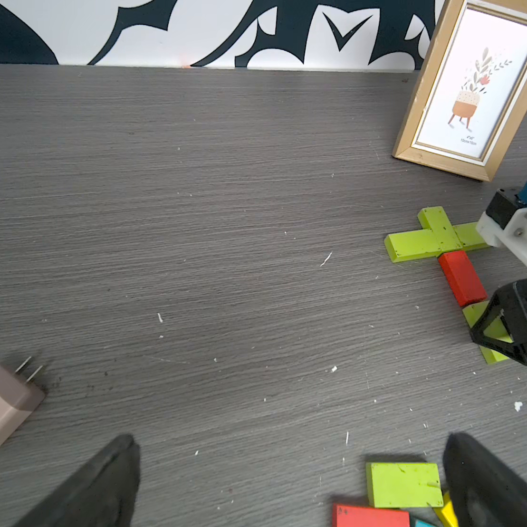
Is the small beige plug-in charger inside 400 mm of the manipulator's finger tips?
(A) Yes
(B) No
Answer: A
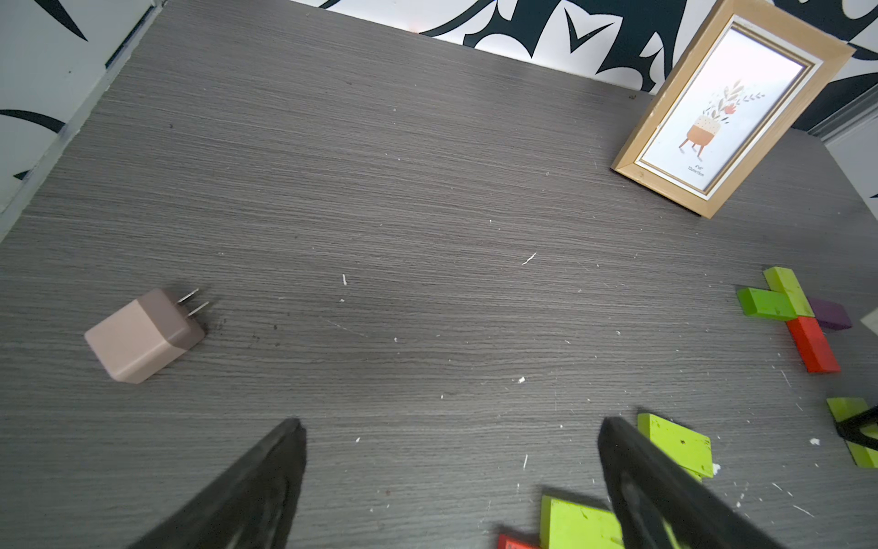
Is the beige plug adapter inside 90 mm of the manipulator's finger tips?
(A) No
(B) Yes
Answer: A
